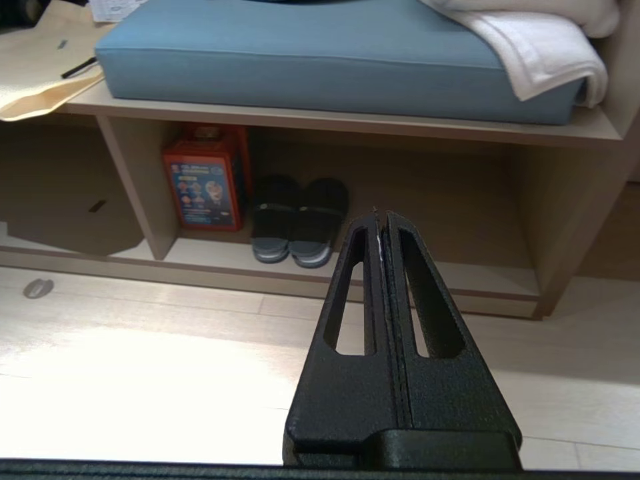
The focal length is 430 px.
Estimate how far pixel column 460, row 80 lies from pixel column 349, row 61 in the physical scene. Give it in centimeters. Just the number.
16.2

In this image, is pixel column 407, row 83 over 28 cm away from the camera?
Yep

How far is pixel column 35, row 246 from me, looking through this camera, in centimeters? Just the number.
98.3

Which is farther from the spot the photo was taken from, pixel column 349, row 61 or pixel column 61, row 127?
pixel column 61, row 127

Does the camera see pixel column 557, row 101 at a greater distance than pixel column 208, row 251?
Nope

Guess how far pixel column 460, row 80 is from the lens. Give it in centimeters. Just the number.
61.3

